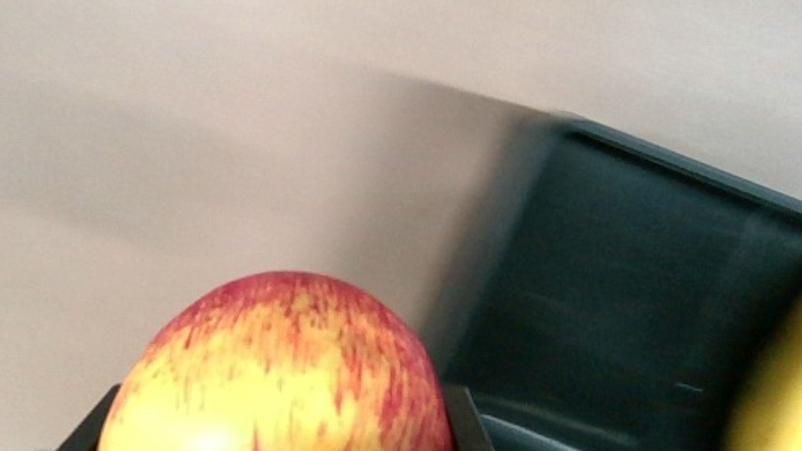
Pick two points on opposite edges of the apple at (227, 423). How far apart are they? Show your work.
Physical size ≈ 6.4 cm
Edge pixels: (106, 423), (446, 423)
Size in pixels = 446 - 106 = 340 px
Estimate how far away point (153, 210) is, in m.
0.366
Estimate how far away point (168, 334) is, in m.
0.127
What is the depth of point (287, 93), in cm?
33.8
